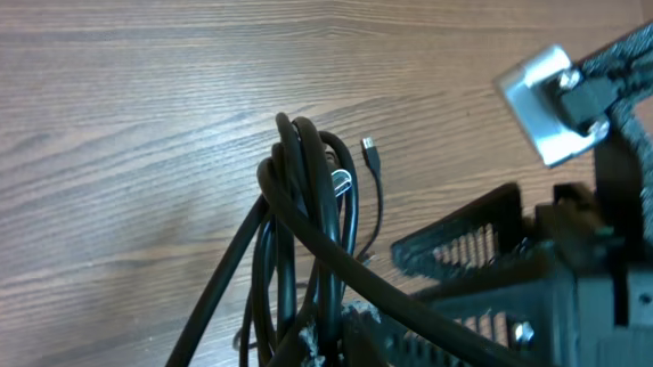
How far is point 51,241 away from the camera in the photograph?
328 mm

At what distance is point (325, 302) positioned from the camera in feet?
0.27

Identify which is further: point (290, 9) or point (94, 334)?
point (290, 9)

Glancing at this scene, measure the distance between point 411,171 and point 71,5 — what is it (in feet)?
1.30

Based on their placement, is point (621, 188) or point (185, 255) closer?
point (621, 188)

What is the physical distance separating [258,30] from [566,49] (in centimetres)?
51.2

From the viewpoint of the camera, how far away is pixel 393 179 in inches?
18.06

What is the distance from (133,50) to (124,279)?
8.68 inches

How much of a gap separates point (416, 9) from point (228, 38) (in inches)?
10.08

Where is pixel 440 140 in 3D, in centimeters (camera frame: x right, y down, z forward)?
(15.2, -5.7, 49.0)

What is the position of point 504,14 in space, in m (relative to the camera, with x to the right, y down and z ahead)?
(0.270, -0.256, 0.556)

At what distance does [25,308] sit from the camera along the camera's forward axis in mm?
316

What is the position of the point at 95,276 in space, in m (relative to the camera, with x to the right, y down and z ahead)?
(-0.210, 0.085, 0.337)

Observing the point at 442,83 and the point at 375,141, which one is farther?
the point at 442,83

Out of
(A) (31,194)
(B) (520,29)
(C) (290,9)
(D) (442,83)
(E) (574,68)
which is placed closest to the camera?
(E) (574,68)

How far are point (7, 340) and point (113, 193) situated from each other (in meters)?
0.14

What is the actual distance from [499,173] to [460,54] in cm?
17.8

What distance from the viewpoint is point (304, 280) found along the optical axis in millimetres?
406

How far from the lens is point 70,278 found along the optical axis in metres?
0.33

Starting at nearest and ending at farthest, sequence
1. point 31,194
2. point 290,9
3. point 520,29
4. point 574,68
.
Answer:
point 574,68 → point 31,194 → point 290,9 → point 520,29

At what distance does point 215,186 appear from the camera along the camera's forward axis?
382mm

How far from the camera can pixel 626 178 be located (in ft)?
0.42

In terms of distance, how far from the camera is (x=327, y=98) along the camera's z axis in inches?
17.18
